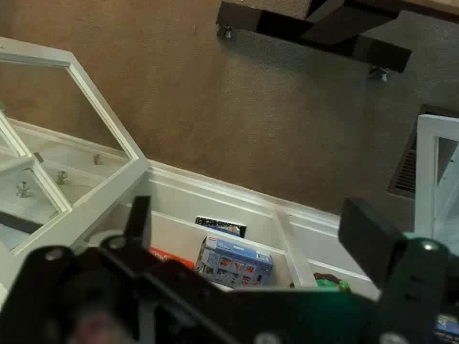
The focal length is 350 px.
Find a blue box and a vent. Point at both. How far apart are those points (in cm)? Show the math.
Blue box: pixel (231, 265), depth ≈ 97.6 cm
Vent: pixel (402, 187), depth ≈ 132.5 cm
Difference in the image plane ≈ 72.4 cm
Depth difference = 132.5 - 97.6 = 34.9 cm
Total distance = √(difference in the image plane² + depth difference²) = √(72.4² + 34.9²) = 80.4 cm
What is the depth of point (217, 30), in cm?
128.0
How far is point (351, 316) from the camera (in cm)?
8.7
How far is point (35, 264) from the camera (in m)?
0.10
